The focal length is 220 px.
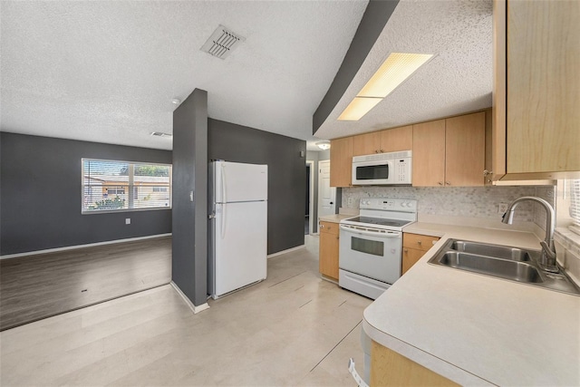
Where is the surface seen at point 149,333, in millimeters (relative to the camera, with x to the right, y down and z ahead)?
(-1331, 1327, 2066)

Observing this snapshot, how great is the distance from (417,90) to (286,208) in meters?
3.16

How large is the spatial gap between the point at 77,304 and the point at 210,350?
6.27 ft

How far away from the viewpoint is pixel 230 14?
1.33 meters

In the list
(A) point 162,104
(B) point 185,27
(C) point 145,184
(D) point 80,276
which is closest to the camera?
(B) point 185,27

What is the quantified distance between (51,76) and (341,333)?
12.2 ft

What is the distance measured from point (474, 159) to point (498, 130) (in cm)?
210

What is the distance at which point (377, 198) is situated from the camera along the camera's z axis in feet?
10.4

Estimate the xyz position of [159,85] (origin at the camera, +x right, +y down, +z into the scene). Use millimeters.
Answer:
(-1359, -1127, 2271)

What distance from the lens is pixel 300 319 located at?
2268mm

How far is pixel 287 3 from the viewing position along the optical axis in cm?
124

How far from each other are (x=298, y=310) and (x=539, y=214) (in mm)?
2465

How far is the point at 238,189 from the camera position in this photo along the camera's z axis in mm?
2809

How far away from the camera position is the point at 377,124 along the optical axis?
106 inches

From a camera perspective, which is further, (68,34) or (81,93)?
(81,93)

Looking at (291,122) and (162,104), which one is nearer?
(162,104)

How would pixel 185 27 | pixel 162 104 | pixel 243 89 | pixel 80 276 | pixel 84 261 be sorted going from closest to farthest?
pixel 185 27 < pixel 243 89 < pixel 162 104 < pixel 80 276 < pixel 84 261

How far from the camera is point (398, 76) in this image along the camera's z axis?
1.61 metres

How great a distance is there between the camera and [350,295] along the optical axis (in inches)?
109

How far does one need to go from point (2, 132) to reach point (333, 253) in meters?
6.34

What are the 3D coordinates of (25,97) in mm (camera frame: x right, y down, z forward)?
(-3088, -1123, 2541)

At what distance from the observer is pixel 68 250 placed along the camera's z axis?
453cm

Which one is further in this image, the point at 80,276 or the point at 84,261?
the point at 84,261
